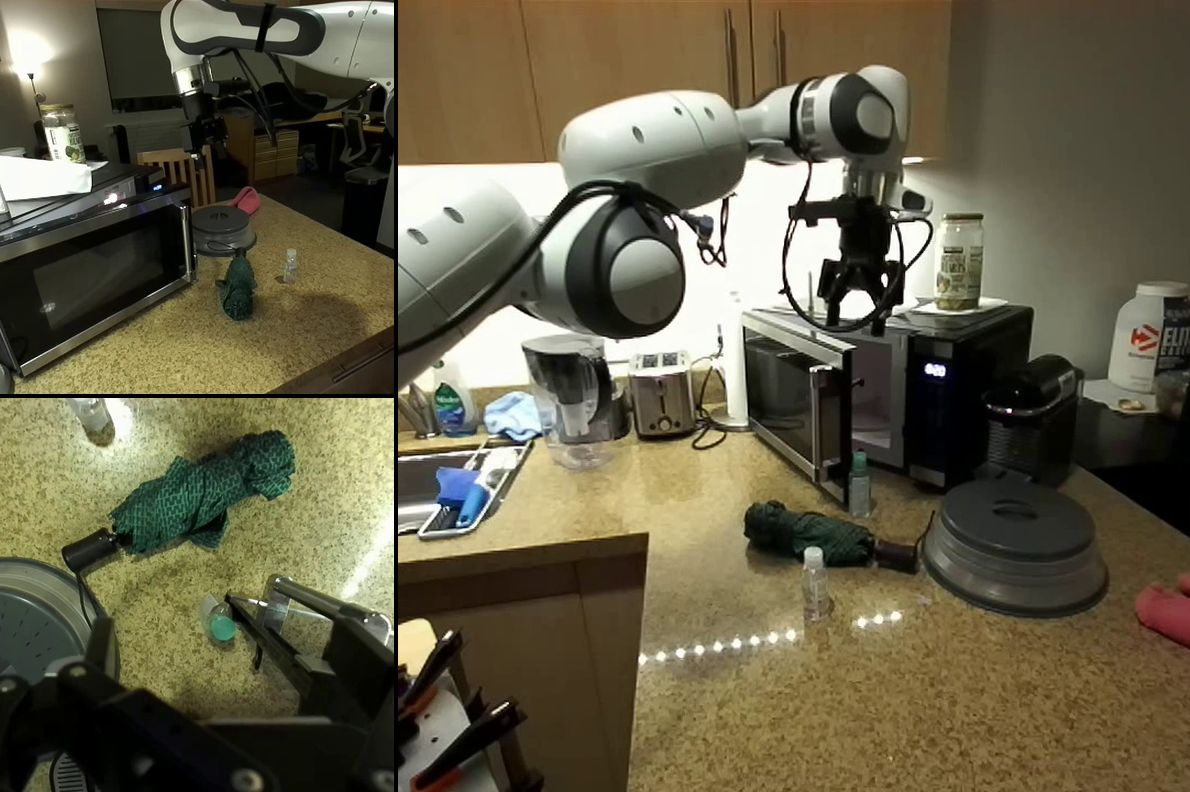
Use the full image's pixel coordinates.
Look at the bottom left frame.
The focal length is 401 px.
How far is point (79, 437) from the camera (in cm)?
47.3
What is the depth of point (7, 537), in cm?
49.4
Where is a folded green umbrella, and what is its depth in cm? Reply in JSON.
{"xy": [202, 496], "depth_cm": 42.3}
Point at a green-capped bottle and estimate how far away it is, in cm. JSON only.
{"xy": [221, 627], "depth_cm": 38.6}
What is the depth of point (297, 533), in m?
0.48
